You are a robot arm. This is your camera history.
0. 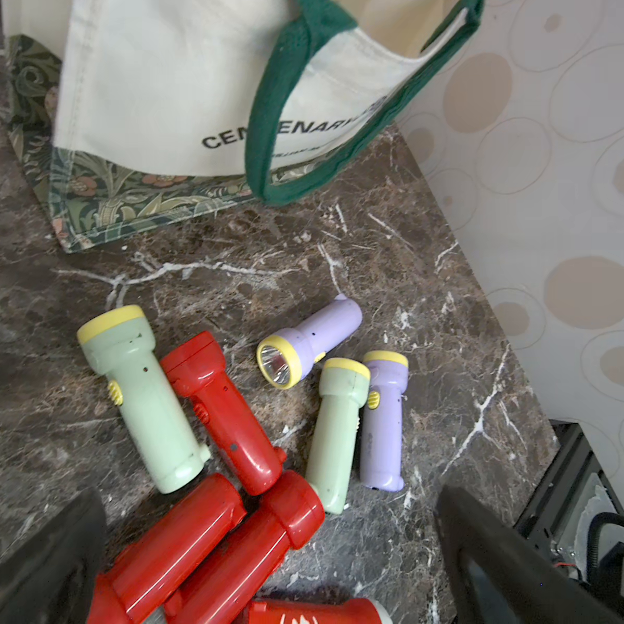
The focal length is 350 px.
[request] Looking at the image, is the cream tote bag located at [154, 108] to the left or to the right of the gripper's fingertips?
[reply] Left.
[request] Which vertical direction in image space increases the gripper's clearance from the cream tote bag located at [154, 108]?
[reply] Down.
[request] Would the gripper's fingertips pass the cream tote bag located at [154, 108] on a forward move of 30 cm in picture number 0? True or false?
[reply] True.
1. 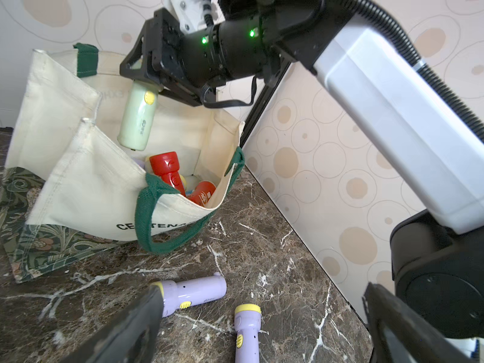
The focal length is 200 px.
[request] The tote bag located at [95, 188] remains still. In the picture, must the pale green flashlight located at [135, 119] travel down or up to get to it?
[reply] Down.
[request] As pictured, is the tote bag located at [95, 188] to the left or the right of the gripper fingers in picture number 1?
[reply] Left.
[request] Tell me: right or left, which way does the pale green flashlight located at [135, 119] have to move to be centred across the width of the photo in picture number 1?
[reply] Right.
